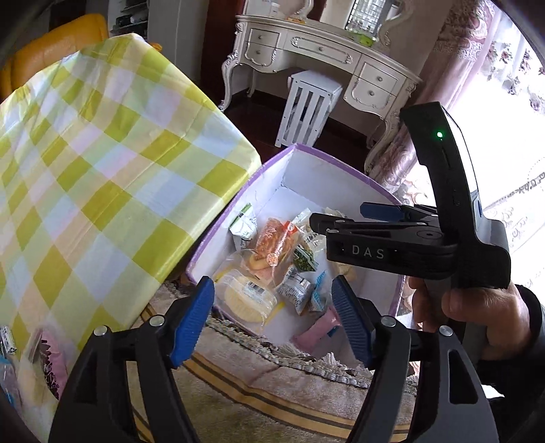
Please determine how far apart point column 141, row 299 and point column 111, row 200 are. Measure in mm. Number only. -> 126
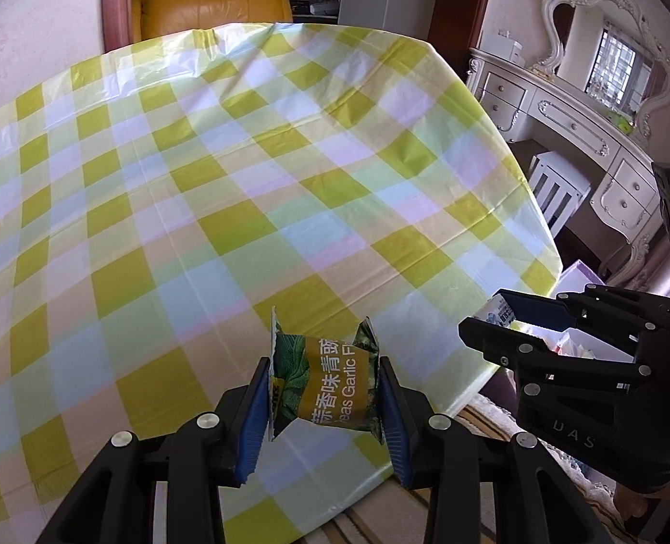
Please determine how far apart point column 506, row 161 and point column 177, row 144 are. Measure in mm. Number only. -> 418
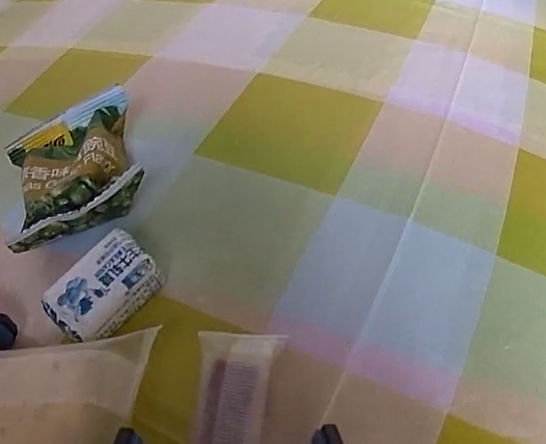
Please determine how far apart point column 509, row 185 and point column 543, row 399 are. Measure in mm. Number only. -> 79
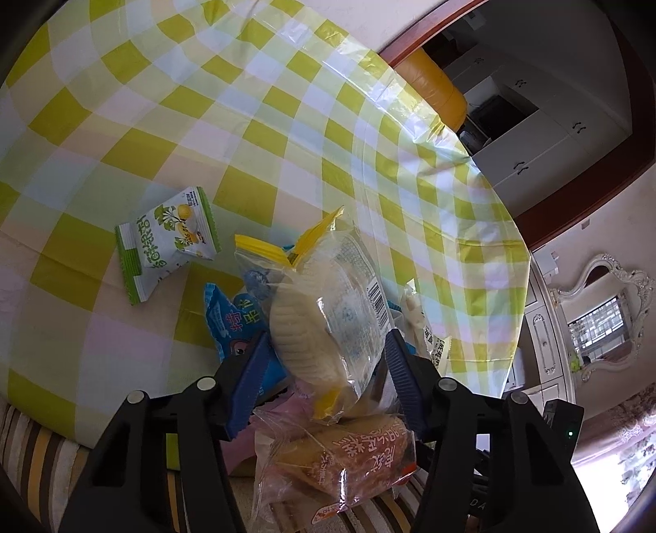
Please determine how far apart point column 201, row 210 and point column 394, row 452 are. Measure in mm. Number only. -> 193
